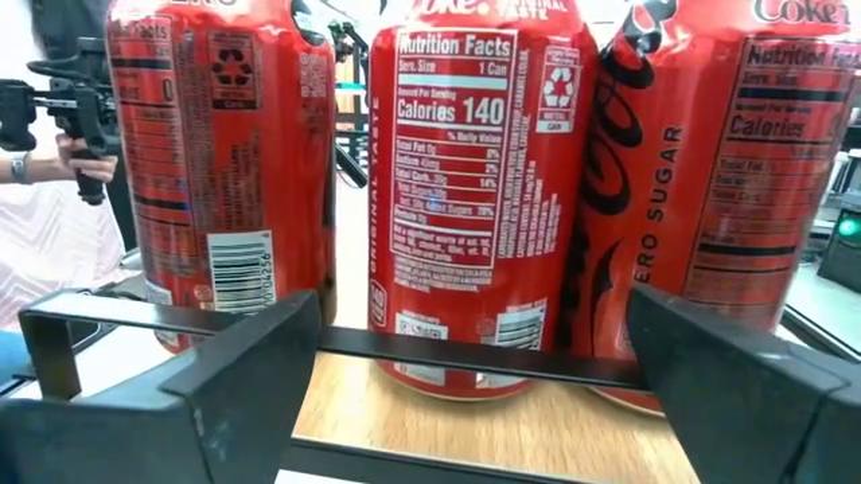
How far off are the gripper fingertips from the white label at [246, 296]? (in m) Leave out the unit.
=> 0.089
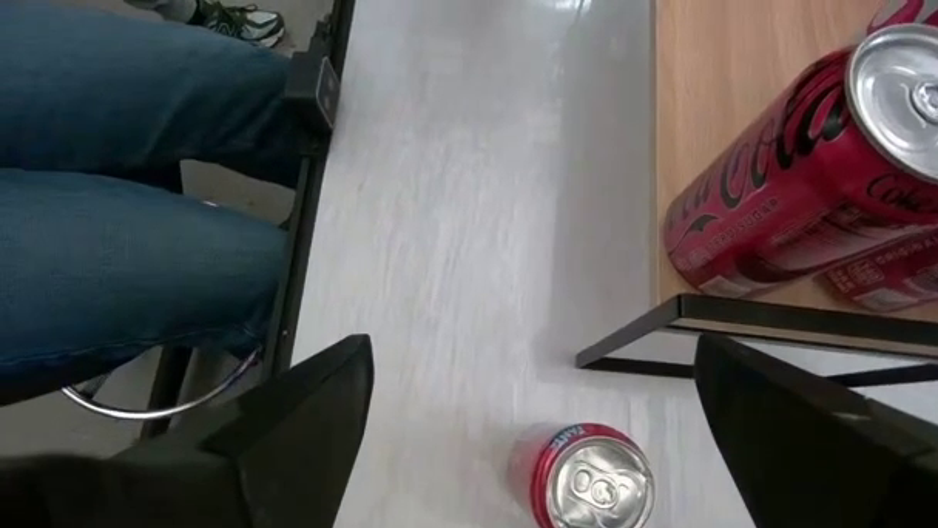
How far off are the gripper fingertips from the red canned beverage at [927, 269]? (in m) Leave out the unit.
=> 0.193
